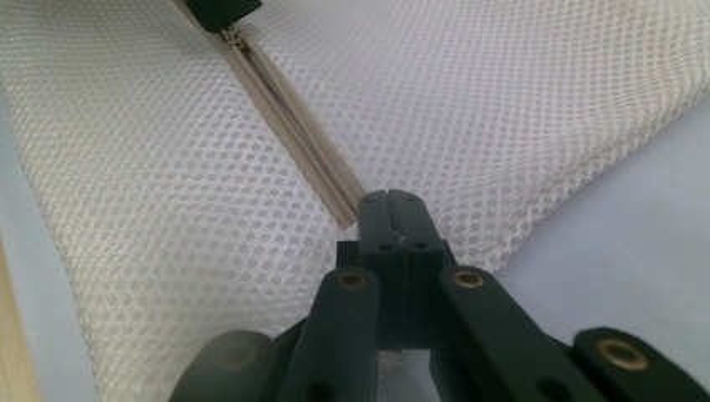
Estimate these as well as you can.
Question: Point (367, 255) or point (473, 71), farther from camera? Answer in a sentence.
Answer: The farther one is point (473, 71).

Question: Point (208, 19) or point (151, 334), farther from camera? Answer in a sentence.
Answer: The farther one is point (208, 19).

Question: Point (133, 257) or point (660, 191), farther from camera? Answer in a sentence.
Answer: The farther one is point (660, 191).

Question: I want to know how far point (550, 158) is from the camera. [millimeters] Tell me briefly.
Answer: Roughly 105mm.

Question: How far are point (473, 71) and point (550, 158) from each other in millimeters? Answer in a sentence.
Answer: I get 57mm.

